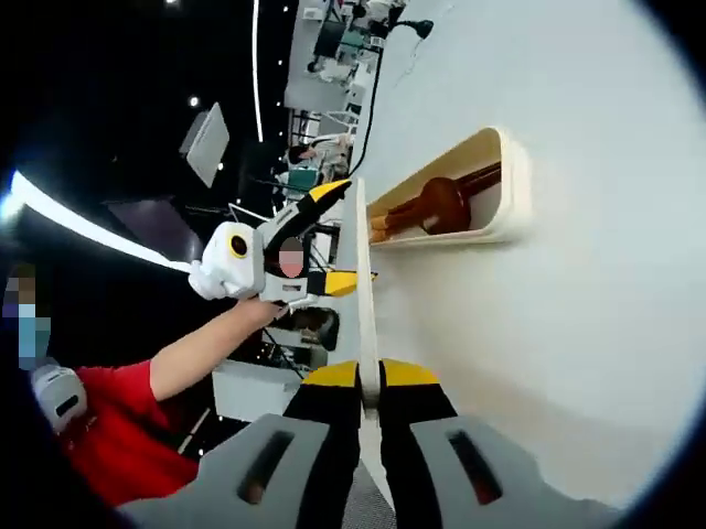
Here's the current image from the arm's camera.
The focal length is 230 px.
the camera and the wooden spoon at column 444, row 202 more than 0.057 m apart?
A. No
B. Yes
B. Yes
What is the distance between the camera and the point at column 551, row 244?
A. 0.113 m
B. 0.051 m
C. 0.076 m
C. 0.076 m
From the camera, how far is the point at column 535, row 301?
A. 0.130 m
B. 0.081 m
B. 0.081 m
